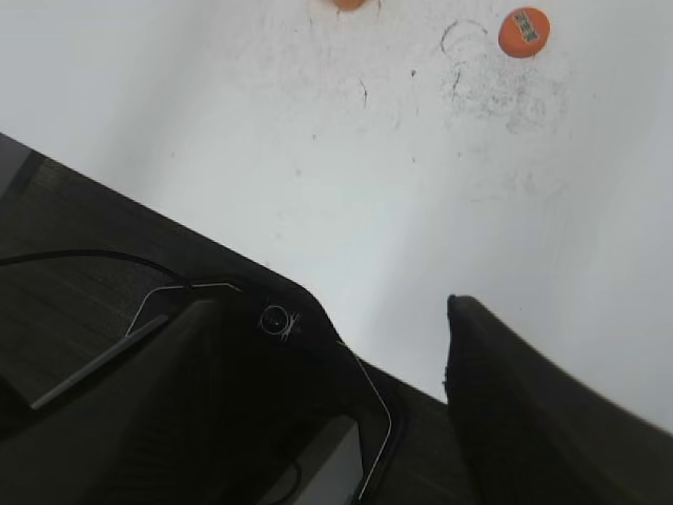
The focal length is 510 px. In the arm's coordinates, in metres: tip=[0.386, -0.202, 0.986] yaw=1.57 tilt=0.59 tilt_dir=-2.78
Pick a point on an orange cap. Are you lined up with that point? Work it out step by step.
Orange cap: at (524, 32)
Going straight down, the gripper lands at: (405, 313)
Gap right in the picture ≈ 0.076 m
Gap up in the picture ≈ 0.170 m
Picture right, in the arm's axes = (cos(yaw), sin(yaw)) = (cos(1.57), sin(1.57)) = (0.001, 1.000)
Picture up, in the arm's axes = (-sin(yaw), cos(yaw)) = (-1.000, 0.001)
Move = gap right × picture right + gap up × picture up = 0.076 × (0.001, 1.000) + 0.170 × (-1.000, 0.001) = (-0.170, 0.076) m
Target = tip + move = (0.386, -0.202) + (-0.170, 0.076) = (0.216, -0.126) m
Length of the move = √((-0.170)² + 0.076²) = 0.186 m
Lined up (within 0.02 m)? 0.186 ≥ 0.02, so no
